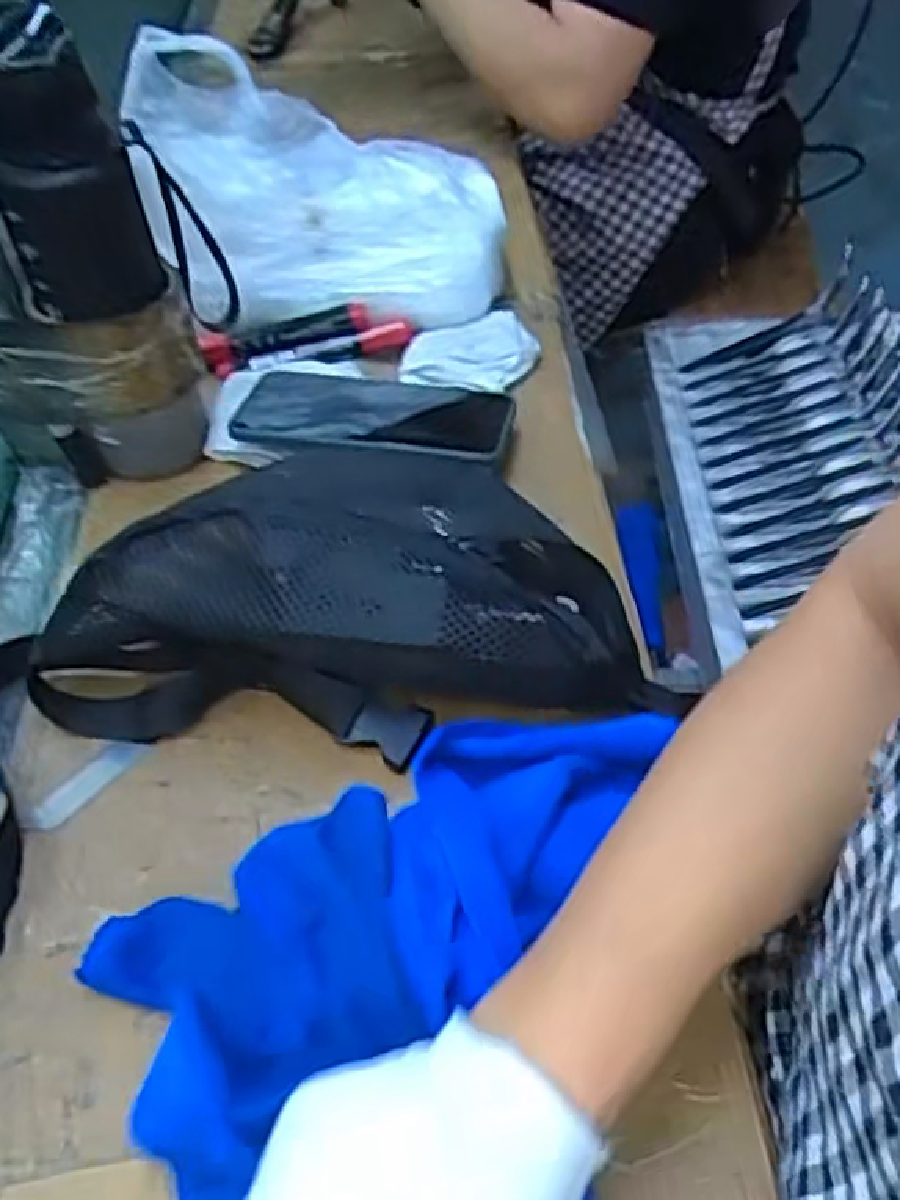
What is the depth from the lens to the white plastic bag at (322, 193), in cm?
65.6
